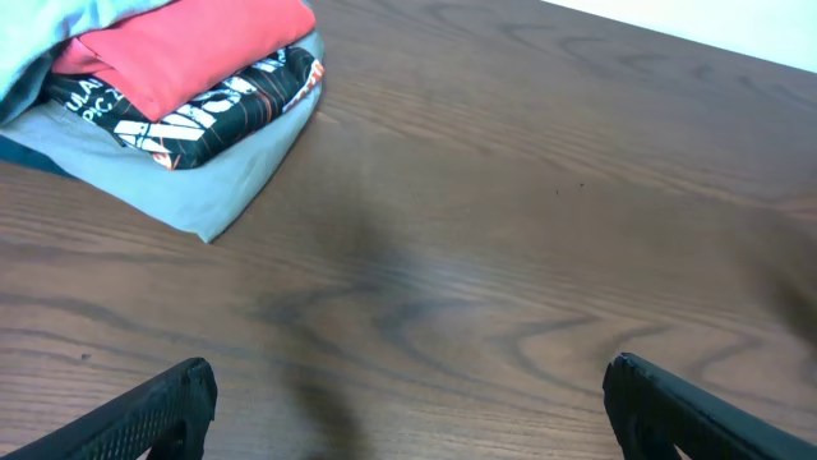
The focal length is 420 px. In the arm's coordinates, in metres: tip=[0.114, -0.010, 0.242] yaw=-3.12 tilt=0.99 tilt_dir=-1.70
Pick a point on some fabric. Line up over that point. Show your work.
Fabric: pixel (162, 56)
Where the gripper would land: (334, 437)
Offset right in the picture ≈ -0.166 m
Offset up in the picture ≈ 0.261 m
Picture right, in the arm's axes = (cos(yaw), sin(yaw)) = (cos(-3.12), sin(-3.12)) = (-1.000, -0.022)
Picture up, in the arm's axes = (-sin(yaw), cos(yaw)) = (0.022, -1.000)
Move = offset right · picture right + offset up · picture up = -0.166 · (-1.000, -0.022) + 0.261 · (0.022, -1.000) = (0.172, -0.257) m
Goal = tip + move = (0.114, -0.010) + (0.172, -0.257) = (0.286, -0.267) m
Distance to move = √(0.172² + (-0.257)²) = 0.309 m
Lined up before moving (within 0.02 m)? 0.309 ≥ 0.02, so no
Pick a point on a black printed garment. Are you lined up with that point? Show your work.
Black printed garment: pixel (231, 110)
Where the gripper would land: (334, 437)
Offset right in the picture ≈ -0.116 m
Offset up in the picture ≈ 0.247 m
Picture right, in the arm's axes = (cos(yaw), sin(yaw)) = (cos(-3.12), sin(-3.12)) = (-1.000, -0.022)
Picture up, in the arm's axes = (-sin(yaw), cos(yaw)) = (0.022, -1.000)
Move = offset right · picture right + offset up · picture up = -0.116 · (-1.000, -0.022) + 0.247 · (0.022, -1.000) = (0.121, -0.244) m
Goal = tip + move = (0.114, -0.010) + (0.121, -0.244) = (0.235, -0.254) m
Distance to move = √(0.121² + (-0.244)²) = 0.272 m
Lined up (within 0.02 m)? 0.272 ≥ 0.02, so no
